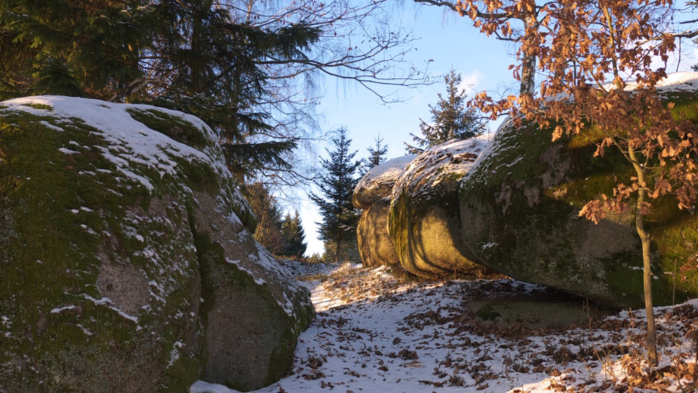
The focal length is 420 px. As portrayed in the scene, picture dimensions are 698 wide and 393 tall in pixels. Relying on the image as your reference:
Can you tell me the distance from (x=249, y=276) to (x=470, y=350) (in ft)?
11.0

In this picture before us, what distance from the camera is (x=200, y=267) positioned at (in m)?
4.70

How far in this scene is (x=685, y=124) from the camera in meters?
4.02

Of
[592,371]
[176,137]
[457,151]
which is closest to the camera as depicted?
[592,371]

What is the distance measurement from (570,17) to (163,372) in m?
5.18

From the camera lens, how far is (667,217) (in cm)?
588

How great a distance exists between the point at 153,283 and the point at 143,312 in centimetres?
30

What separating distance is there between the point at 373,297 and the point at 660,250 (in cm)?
649

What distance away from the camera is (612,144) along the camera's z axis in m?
6.33

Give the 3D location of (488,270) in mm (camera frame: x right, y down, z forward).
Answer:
(3256, 1721, 9695)

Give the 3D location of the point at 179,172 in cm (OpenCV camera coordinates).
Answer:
(-201, -28, 493)

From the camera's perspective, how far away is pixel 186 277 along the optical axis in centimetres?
429

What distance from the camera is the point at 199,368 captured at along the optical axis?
167 inches

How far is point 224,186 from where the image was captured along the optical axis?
598 cm

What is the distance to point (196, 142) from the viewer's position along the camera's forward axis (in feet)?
19.6

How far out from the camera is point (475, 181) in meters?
7.96

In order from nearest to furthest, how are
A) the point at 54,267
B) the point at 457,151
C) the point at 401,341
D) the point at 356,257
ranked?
the point at 54,267
the point at 401,341
the point at 457,151
the point at 356,257

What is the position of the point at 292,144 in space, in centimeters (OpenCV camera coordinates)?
(-157, -144, 1161)

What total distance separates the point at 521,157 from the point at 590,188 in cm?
127

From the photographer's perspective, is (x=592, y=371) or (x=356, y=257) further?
(x=356, y=257)

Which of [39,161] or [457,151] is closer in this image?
[39,161]

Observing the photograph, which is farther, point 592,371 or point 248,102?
point 248,102

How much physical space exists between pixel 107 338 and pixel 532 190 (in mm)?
6168
